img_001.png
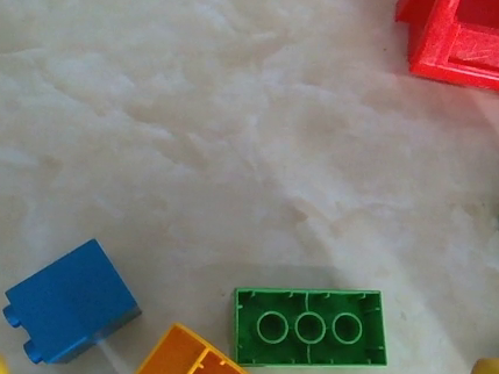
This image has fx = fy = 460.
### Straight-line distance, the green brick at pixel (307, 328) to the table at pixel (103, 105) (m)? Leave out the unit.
0.15

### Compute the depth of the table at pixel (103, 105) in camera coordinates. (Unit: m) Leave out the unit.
0.23

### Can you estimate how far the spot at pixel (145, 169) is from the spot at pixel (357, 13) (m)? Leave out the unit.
0.16

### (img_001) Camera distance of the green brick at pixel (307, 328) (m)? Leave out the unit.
0.19

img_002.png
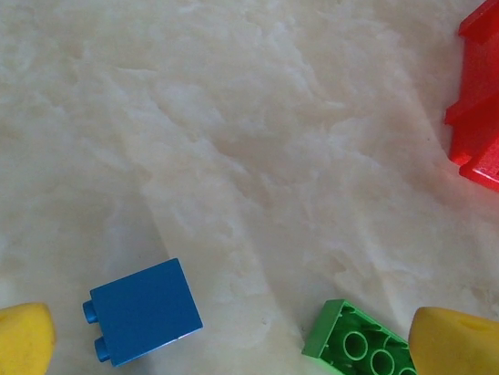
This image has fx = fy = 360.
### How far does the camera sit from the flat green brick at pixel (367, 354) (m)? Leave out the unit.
0.18

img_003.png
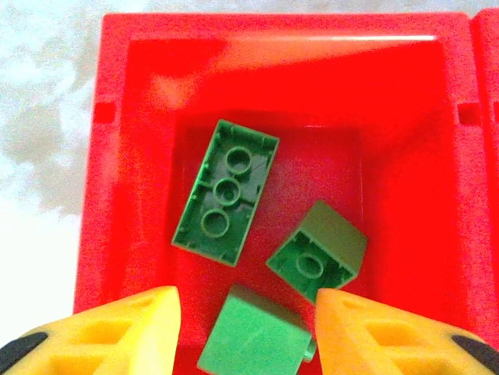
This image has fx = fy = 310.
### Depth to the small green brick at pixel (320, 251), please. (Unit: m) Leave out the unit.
0.14

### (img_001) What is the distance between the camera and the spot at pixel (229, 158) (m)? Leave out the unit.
0.23

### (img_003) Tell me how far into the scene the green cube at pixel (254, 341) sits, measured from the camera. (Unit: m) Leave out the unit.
0.13

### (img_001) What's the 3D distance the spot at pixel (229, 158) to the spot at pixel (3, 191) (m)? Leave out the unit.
0.11

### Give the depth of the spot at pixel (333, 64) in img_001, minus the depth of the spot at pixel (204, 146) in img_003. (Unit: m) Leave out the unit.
0.09

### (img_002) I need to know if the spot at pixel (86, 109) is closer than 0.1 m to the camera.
no

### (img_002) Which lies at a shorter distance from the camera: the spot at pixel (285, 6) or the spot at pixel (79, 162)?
spot at pixel (79, 162)

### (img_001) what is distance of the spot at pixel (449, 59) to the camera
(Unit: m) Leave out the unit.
0.23

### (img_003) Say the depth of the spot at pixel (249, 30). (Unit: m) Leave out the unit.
0.10

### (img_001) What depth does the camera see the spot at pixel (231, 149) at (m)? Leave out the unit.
0.24

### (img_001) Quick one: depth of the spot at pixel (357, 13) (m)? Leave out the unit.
0.28

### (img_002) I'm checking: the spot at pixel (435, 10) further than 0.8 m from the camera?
no

